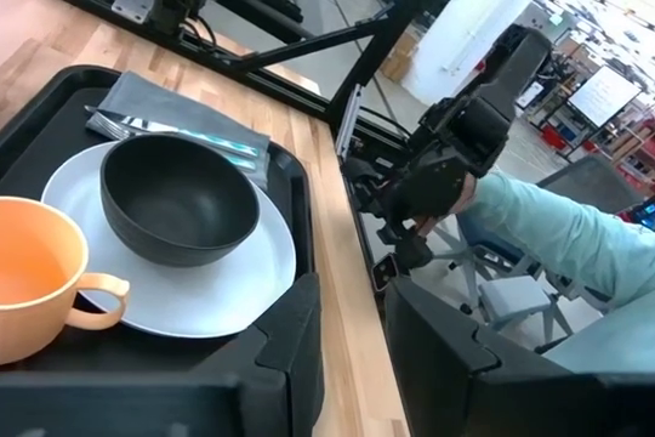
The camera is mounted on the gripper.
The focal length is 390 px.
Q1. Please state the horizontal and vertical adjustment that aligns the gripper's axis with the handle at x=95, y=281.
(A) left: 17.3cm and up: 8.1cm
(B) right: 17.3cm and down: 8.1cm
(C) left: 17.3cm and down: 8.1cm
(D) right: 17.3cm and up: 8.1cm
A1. C

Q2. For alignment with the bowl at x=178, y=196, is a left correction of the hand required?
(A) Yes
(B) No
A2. A

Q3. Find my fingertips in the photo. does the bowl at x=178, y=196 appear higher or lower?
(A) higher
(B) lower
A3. A

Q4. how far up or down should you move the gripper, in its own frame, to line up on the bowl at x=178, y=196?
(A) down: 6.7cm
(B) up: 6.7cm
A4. A

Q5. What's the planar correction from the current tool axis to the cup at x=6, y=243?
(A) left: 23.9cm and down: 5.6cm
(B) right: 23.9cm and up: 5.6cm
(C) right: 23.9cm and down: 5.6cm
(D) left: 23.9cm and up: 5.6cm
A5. A

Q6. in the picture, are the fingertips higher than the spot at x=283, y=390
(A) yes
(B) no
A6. A

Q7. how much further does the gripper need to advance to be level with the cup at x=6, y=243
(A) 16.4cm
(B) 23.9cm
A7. A

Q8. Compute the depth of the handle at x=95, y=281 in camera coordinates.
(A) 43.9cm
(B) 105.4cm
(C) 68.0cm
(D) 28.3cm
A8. D

